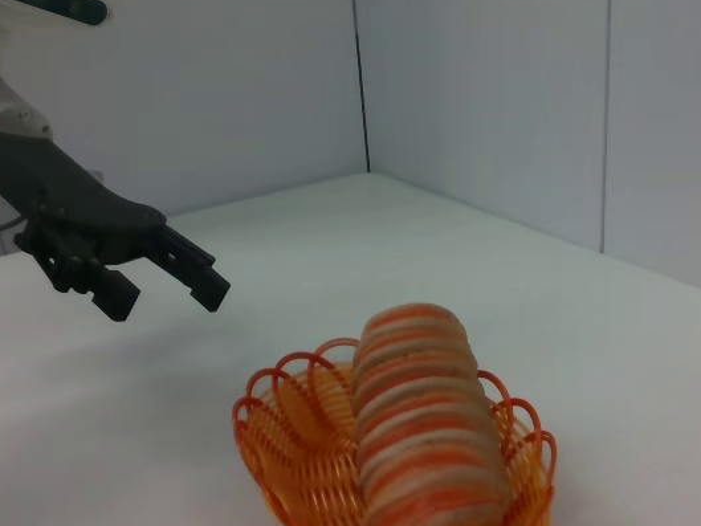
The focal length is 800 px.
Prompt: Pixel (345, 11) or pixel (12, 276), which one's closer?
Response: Pixel (12, 276).

Prompt: Straight-line distance, pixel (204, 416) to pixel (325, 463)?
Response: 10.3 cm.

Prompt: From the camera, how far is pixel (436, 237)?
Response: 70.9 cm.

Prompt: Which has more distance from the camera: pixel (325, 463) or pixel (146, 439)?
Response: Pixel (146, 439).

Prompt: I want to know how far pixel (178, 518) is from the camera.
Response: 38.1 cm.

